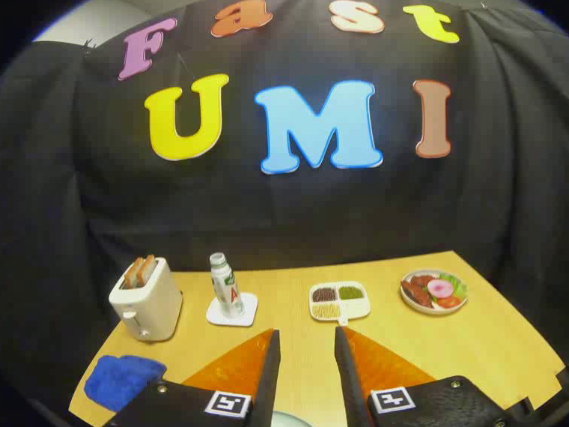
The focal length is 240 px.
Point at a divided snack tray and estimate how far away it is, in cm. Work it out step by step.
Pixel: (342, 309)
Edges: (308, 305), (369, 302)
Size in pixels = sqrt((369 - 308)**2 + (305 - 302)**2) = 61 px
Real size ~ 15.7 cm
Depth = focal length * real size / size in pixels = 240 * 15.7 / 61 = 61.8 cm
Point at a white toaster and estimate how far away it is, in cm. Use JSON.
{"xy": [146, 306], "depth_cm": 39.6}
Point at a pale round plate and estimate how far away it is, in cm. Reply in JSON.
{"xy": [436, 309], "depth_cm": 50.2}
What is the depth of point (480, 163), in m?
0.630
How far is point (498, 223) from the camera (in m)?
0.724
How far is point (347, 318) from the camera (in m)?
0.535
